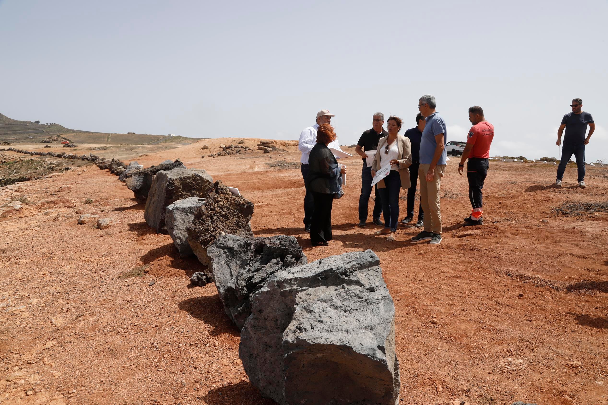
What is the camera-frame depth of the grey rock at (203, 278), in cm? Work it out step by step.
Edges: (190, 281), (212, 276)
Actual span across the view ~ 28.6 cm
Apparent span = sqrt((212 - 190)**2 + (281 - 276)**2) = 23 px
Focal length ~ 400 px
Depth = focal length * actual span / apparent span = 400 * 28.6 / 23 = 497.4 cm
